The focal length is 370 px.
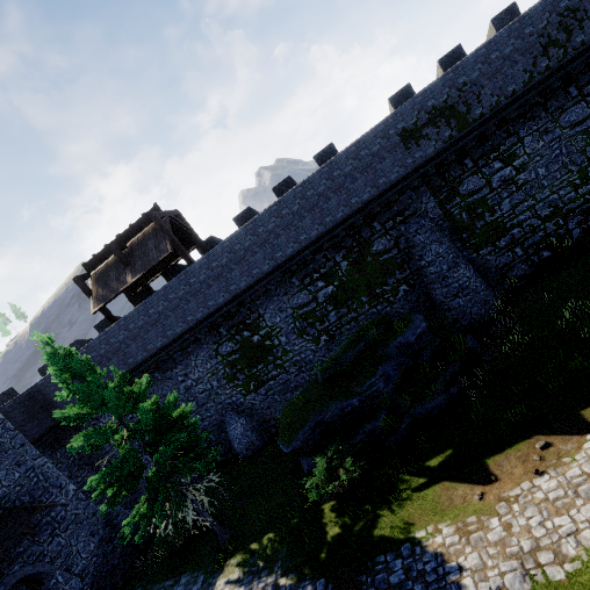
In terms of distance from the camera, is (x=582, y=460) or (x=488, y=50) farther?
(x=488, y=50)

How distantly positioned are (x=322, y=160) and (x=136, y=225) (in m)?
11.1

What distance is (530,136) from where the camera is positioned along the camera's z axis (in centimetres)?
1646

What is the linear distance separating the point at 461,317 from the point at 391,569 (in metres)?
11.3

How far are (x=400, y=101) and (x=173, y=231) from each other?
14575 millimetres

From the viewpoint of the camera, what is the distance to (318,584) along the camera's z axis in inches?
411

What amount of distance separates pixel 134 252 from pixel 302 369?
11380mm

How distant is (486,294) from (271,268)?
1045cm

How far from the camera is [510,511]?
28.9 feet

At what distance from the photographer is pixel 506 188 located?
17131 mm

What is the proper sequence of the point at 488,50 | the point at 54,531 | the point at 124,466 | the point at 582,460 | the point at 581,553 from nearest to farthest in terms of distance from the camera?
the point at 581,553 → the point at 582,460 → the point at 124,466 → the point at 488,50 → the point at 54,531

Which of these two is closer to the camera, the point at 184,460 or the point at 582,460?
the point at 582,460

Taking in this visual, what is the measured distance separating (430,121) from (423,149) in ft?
3.79

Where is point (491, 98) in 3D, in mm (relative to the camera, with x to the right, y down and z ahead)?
(8482, -8442, 15834)

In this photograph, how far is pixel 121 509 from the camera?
2043 centimetres

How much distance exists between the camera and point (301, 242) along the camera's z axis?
60.6ft

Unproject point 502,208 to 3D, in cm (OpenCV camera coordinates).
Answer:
(991, -411, 1739)

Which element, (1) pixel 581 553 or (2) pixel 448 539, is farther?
(2) pixel 448 539

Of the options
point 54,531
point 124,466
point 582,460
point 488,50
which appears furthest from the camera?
point 54,531

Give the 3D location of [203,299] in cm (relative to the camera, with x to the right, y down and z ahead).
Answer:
(-477, 24, 1987)

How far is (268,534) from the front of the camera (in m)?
13.8

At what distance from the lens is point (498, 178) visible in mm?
17059

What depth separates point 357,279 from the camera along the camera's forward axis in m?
19.1
